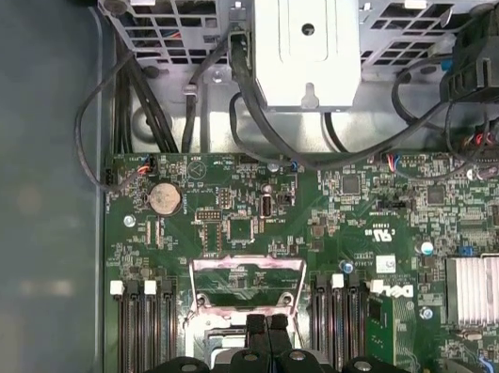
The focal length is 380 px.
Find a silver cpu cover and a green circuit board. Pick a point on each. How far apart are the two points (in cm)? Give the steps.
Silver cpu cover: at (483, 285), depth ≈ 23.9 cm
Green circuit board: at (204, 214), depth ≈ 24.5 cm
Offset in the image plane ≈ 18.6 cm
Depth offset = 24.5 - 23.9 = 0.6 cm
Straight-line distance = sqrt(offset in the image plane^2 + depth offset^2) = sqrt(18.6^2 + 0.6^2) = 18.6 cm
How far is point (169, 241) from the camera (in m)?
0.243
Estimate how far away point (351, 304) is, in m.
0.241
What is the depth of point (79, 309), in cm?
20.9
